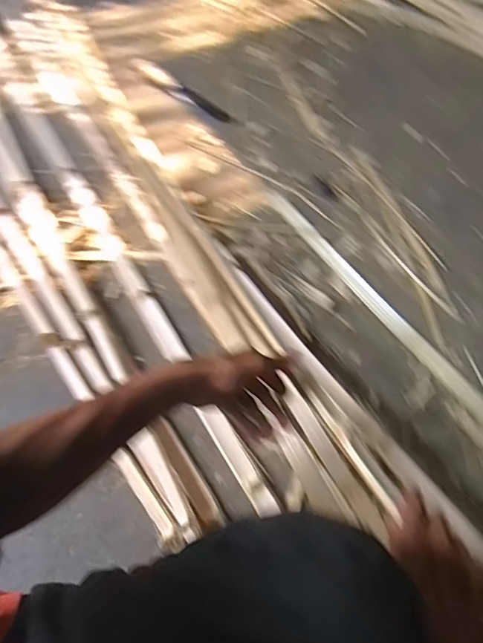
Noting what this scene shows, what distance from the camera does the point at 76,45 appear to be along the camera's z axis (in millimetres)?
1126

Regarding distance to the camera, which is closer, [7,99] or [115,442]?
[115,442]

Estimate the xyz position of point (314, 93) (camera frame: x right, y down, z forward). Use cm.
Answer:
(16.1, -50.1, 103.2)

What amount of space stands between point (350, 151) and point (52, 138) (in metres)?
0.652

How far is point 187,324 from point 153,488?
26.5 centimetres

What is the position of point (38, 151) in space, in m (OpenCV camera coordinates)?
(-0.449, -0.375, 1.036)

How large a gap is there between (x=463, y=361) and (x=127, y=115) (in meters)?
0.780

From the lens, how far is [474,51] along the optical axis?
1032mm

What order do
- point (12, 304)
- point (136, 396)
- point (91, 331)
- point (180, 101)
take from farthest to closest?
point (180, 101) → point (12, 304) → point (91, 331) → point (136, 396)

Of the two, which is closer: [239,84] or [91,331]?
[91,331]

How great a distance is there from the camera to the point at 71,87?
3.608ft

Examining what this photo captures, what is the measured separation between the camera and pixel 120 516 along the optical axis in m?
0.615

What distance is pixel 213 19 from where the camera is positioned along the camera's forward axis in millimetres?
1197

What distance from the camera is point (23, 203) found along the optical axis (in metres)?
0.877

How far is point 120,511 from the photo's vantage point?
2.024ft

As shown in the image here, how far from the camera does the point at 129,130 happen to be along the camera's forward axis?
91.8 centimetres

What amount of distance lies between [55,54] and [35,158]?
307mm

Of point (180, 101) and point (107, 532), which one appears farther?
point (180, 101)

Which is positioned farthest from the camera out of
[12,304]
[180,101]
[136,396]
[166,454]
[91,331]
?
[180,101]

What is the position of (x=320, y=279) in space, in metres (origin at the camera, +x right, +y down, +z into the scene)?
(0.132, -0.070, 0.782)

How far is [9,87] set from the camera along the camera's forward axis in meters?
1.073

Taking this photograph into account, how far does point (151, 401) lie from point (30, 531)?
356 millimetres

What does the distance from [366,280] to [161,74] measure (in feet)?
2.292
